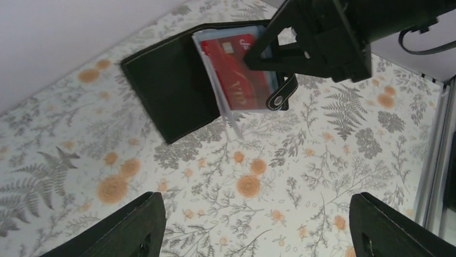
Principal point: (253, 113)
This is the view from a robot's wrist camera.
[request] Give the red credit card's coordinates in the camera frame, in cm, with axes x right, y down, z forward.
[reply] -0.9, -3.2, 26.9
